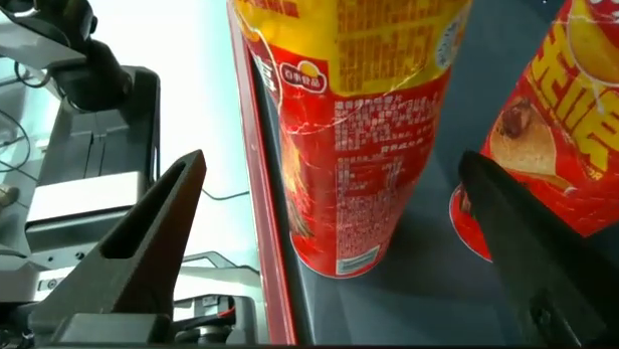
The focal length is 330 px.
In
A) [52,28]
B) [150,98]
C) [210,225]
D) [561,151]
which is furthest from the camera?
[210,225]

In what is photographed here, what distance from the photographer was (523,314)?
8.7 centimetres

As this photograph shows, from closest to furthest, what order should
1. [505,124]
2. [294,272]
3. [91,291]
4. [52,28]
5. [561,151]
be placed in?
1. [91,291]
2. [561,151]
3. [505,124]
4. [294,272]
5. [52,28]

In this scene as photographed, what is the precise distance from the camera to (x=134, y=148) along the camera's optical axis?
17.58 inches

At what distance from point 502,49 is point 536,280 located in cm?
29.8

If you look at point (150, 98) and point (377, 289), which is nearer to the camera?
point (377, 289)

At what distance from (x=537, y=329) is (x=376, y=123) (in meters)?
0.065

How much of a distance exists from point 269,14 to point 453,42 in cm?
4.0

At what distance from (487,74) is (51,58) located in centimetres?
49.5

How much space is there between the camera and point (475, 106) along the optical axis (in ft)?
0.916

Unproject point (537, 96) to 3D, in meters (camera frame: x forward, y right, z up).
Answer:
(0.141, 0.098, 0.034)

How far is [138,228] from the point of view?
0.087 m

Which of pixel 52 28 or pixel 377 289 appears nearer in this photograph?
pixel 377 289

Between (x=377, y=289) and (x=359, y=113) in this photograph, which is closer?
(x=359, y=113)

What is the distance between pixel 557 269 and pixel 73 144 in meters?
0.538

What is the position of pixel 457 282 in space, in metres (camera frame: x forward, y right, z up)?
(0.207, 0.093, -0.068)

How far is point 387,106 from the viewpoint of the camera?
80 millimetres

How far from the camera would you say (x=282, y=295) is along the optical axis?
22.1 cm

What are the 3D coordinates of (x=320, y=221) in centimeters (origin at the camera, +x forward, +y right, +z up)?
(14.0, 0.4, -2.0)

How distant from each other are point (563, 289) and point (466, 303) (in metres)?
0.144

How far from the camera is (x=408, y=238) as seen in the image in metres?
0.226

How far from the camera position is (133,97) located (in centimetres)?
48.6

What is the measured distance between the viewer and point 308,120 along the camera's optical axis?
86 mm
